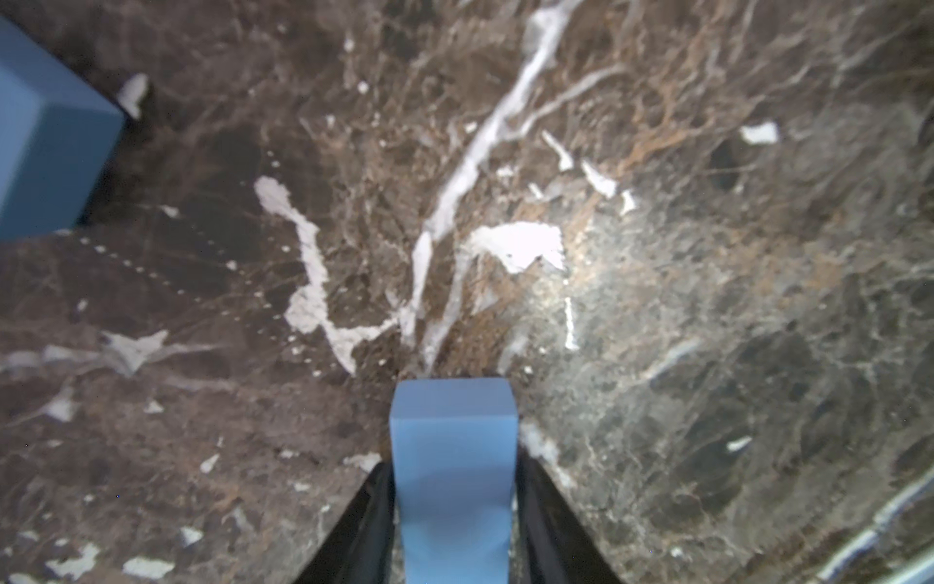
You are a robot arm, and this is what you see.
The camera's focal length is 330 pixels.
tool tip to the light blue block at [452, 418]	3.3 cm
